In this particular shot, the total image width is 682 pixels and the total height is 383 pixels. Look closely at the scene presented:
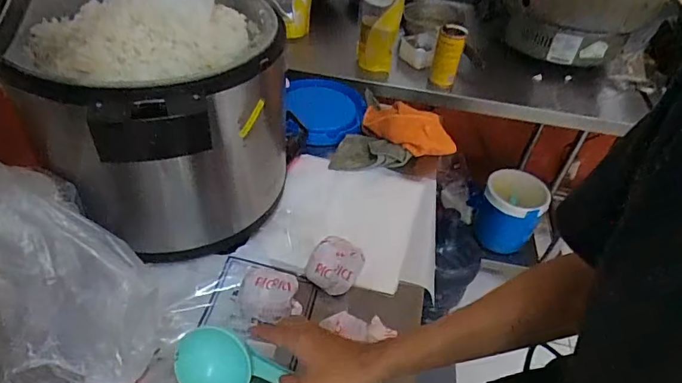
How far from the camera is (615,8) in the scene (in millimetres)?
1183

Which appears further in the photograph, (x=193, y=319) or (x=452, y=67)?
(x=452, y=67)

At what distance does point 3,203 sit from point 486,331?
19.23 inches

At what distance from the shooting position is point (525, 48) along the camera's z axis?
1305 millimetres

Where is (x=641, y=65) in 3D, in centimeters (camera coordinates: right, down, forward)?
(93.2, -39.0, 142.0)

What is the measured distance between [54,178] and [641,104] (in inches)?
57.58

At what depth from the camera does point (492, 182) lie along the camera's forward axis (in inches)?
61.58

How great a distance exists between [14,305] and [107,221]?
210 millimetres

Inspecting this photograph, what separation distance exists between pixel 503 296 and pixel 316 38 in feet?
3.63

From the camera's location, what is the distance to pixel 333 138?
96.8cm

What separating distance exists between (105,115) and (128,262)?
0.15 meters

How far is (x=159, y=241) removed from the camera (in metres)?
0.69

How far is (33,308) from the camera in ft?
1.44

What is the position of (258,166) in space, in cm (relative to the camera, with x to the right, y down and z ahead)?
(-13.9, -4.3, 77.2)

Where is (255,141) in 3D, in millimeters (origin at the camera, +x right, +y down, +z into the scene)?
(-146, -86, 788)

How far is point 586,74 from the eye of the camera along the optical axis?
1.34m

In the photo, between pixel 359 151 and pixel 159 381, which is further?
pixel 359 151

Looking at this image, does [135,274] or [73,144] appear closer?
[135,274]

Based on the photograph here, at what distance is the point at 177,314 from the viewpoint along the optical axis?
2.152ft

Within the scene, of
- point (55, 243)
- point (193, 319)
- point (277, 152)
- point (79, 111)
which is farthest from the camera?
point (277, 152)

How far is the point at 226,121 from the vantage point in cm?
61.9

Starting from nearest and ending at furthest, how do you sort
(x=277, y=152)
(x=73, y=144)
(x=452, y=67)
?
(x=73, y=144) < (x=277, y=152) < (x=452, y=67)

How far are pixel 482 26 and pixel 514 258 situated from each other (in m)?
0.85
